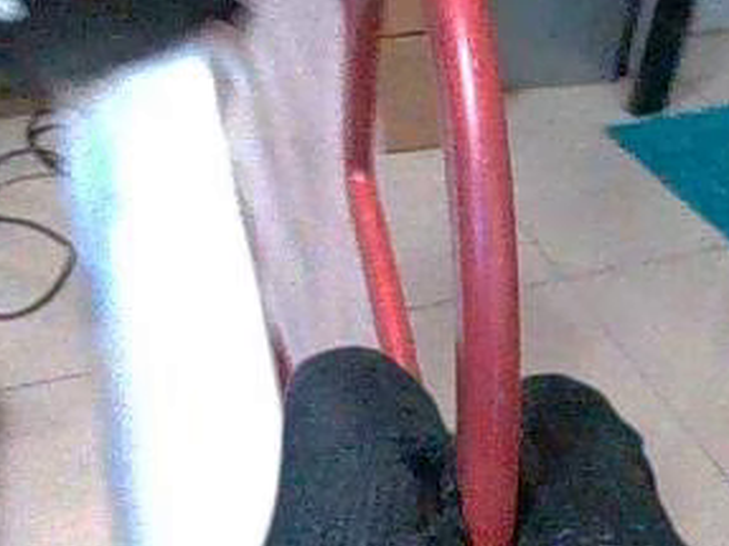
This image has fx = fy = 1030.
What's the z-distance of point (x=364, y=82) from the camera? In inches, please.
About 5.9 inches.
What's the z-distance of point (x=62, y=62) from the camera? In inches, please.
About 7.9 inches.
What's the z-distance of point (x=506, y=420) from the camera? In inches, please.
About 2.8 inches.
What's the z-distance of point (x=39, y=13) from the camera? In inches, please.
About 7.5 inches.
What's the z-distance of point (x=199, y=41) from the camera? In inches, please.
About 8.5 inches.
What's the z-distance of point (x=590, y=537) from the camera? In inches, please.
About 2.6 inches.
